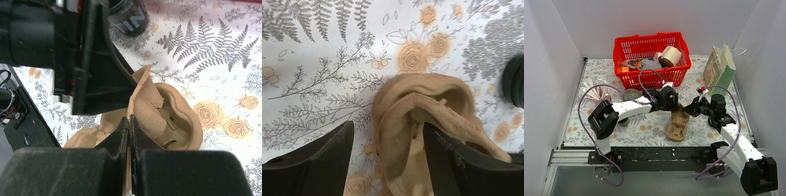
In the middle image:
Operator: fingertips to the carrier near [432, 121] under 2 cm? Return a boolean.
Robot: false
